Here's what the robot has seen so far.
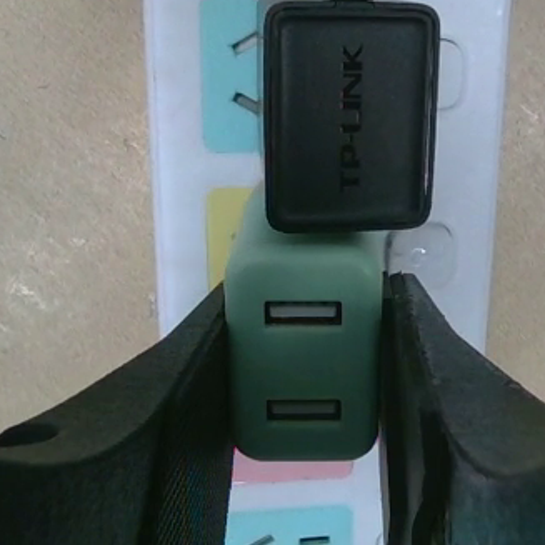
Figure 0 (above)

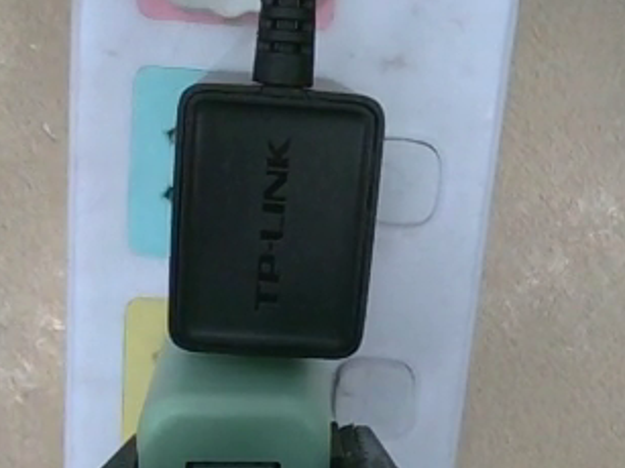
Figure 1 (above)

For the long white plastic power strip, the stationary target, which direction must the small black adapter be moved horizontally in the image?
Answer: right
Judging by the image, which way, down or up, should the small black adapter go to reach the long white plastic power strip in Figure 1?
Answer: up
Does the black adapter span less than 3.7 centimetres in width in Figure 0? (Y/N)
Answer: Y
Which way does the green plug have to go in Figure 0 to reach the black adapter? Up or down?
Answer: up
